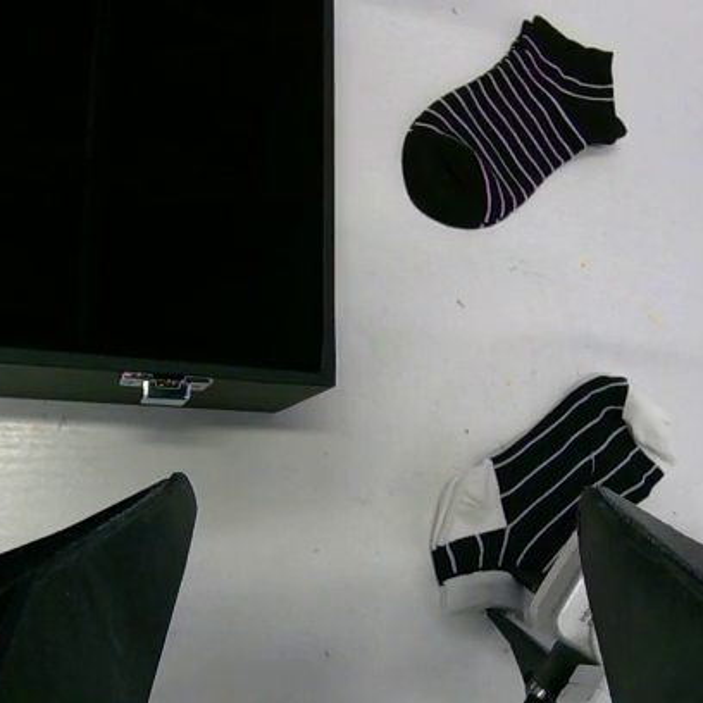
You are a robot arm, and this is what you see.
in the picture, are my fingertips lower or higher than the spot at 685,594 higher
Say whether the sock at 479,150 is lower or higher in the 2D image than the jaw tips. higher
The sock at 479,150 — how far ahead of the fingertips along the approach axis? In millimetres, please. ~310mm
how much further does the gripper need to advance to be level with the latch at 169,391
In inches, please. ~3.3in
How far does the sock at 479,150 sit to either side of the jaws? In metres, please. 0.044m to the right
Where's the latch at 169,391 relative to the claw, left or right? left
